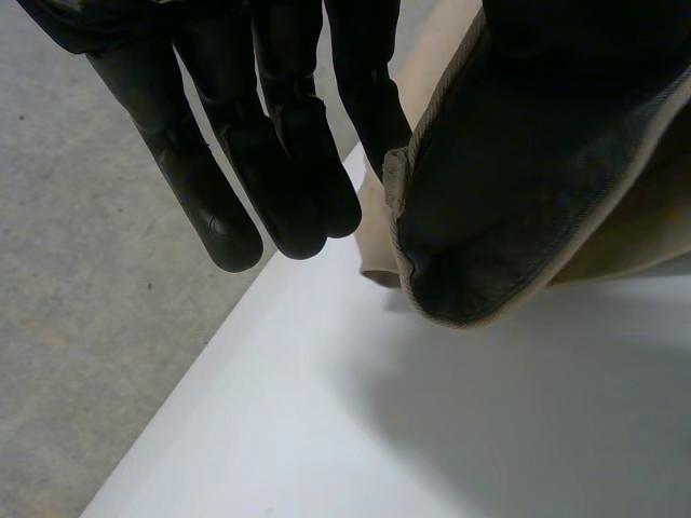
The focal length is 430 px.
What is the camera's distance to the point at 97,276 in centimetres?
49.4

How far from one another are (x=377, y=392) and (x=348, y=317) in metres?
0.090

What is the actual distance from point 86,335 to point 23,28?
0.348m

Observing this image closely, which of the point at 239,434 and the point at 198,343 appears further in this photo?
the point at 198,343

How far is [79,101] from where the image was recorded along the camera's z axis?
48.5 cm

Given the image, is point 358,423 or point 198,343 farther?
point 198,343

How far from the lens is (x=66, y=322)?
481 mm

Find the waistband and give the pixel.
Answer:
[518, 183]

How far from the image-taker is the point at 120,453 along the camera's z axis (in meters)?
0.503

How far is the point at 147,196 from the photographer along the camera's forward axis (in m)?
0.515

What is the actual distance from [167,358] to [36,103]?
328 mm

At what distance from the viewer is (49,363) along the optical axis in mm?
474

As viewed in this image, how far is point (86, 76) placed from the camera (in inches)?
19.23

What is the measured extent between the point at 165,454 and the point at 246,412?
0.135 metres

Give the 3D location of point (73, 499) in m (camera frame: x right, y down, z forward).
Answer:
(-0.314, 0.273, 0.484)

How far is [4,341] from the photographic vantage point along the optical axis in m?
0.458

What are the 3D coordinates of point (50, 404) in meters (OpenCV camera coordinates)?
(-0.335, 0.160, 0.475)

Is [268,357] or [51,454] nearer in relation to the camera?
[268,357]
